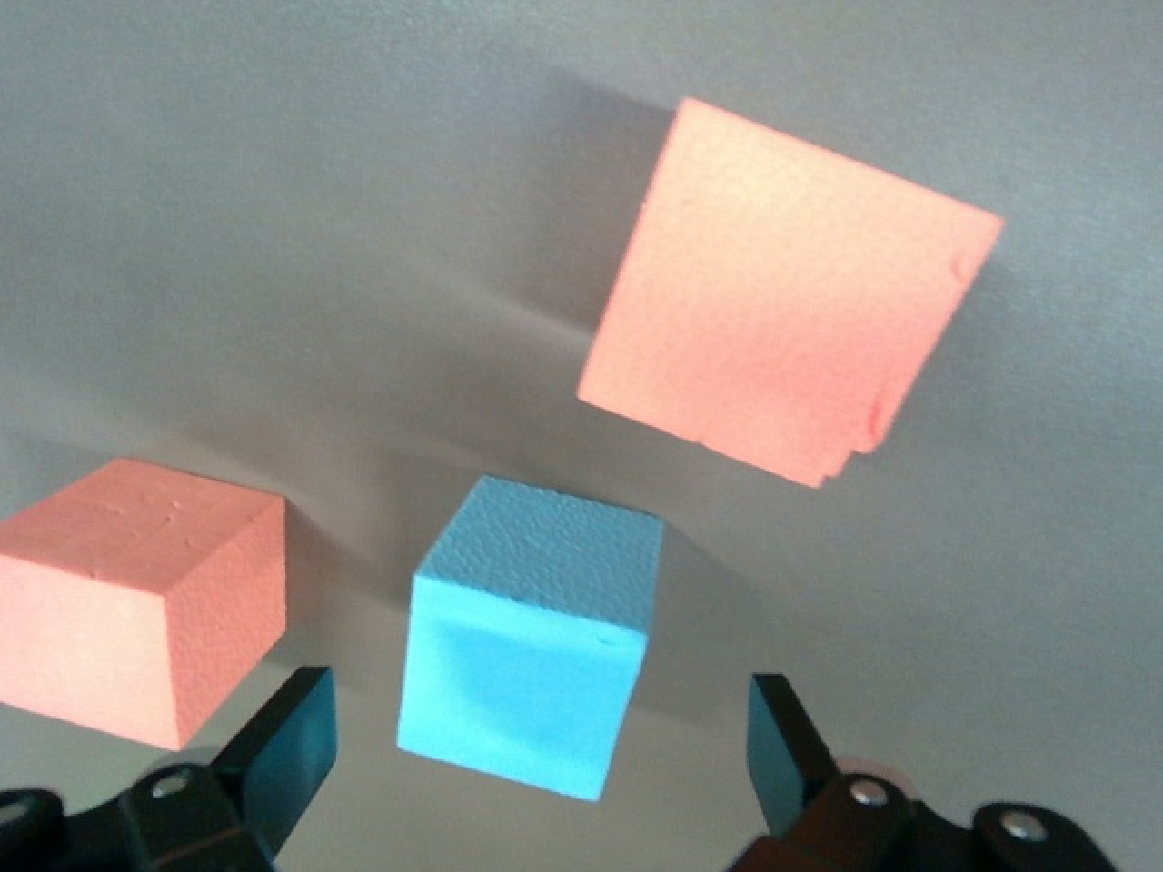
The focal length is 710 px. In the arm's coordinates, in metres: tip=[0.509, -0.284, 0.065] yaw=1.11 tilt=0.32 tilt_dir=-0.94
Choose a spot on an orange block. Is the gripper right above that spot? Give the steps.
Orange block: at (142, 580)
Where the gripper would land: (554, 670)
Error right in the image ≈ -0.117 m
Error up in the image ≈ 0.015 m
Image right, in the arm's axes = (cos(yaw), sin(yaw)) = (cos(1.11), sin(1.11)) = (0.445, 0.896)
Image up, in the arm's axes = (-sin(yaw), cos(yaw)) = (-0.896, 0.445)
Move = error right × image right + error up × image up = -0.117 × (0.445, 0.896) + 0.015 × (-0.896, 0.445) = (-0.066, -0.098) m
Goal = tip + move = (0.509, -0.284) + (-0.066, -0.098) = (0.443, -0.382) m
Length of the move = √((-0.066)² + (-0.098)²) = 0.118 m
Lined up (within 0.02 m)? 0.118 ≥ 0.02, so no
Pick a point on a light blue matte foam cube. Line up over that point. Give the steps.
Light blue matte foam cube: at (535, 585)
Where the gripper would land: (554, 670)
Error right in the image ≈ -0.006 m
Error up in the image ≈ 0.018 m
Image right, in the arm's axes = (cos(yaw), sin(yaw)) = (cos(1.11), sin(1.11)) = (0.445, 0.896)
Image up, in the arm's axes = (-sin(yaw), cos(yaw)) = (-0.896, 0.445)
Move = error right × image right + error up × image up = -0.006 × (0.445, 0.896) + 0.018 × (-0.896, 0.445) = (-0.019, 0.003) m
Goal = tip + move = (0.509, -0.284) + (-0.019, 0.003) = (0.490, -0.281) m
Length of the move = √((-0.019)² + 0.003²) = 0.019 m
Lined up before the move (within 0.02 m)? 0.019 < 0.02, so yes
